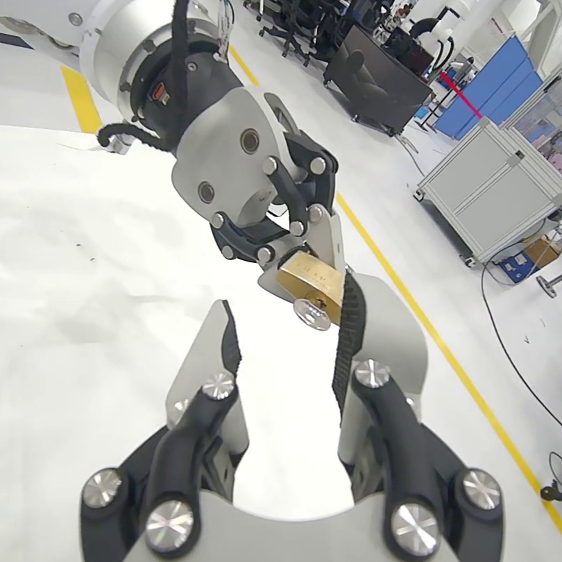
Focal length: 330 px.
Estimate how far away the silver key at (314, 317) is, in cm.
17.7
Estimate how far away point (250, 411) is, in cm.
36.2
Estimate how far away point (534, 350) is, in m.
2.528
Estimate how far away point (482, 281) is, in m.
2.773
